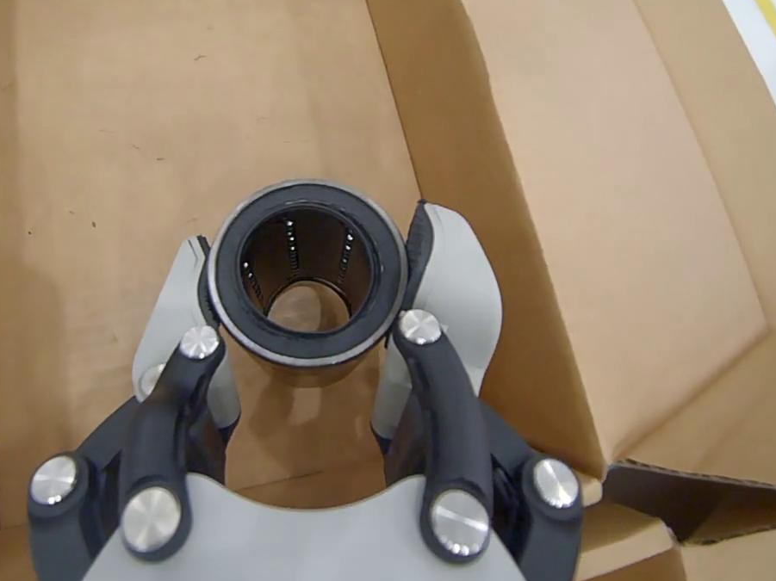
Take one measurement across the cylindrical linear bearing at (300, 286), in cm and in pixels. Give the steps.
True span ≈ 5.1 cm
Opposite edges: (262, 359), (352, 191)
Span in pixels = √((352 - 262)² + (359 - 191)²) = 191 px
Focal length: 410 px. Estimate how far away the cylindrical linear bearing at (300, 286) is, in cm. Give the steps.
Distance = focal length · true span / span in pixels = 410 · 5.1 / 191 = 10.9 cm
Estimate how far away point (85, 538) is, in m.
0.06
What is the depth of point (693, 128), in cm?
24.7
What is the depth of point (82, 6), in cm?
20.9
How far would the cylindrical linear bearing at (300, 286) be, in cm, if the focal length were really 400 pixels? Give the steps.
Distance = focal length · true span / span in pixels = 400 · 5.1 / 191 = 10.7 cm
